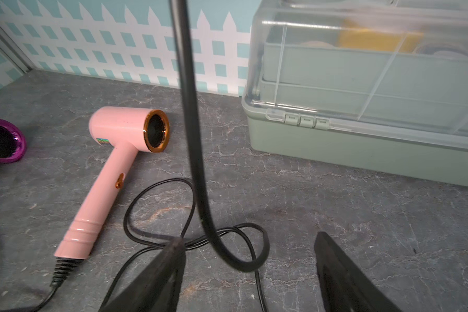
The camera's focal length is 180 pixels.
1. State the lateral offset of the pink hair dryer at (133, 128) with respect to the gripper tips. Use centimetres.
left: 19.3
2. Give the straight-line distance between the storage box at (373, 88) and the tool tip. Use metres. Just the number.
0.216
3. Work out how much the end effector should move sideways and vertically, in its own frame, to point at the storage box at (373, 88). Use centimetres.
right: 14.5, then up: 5.8
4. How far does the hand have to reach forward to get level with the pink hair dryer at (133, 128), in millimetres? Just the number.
215
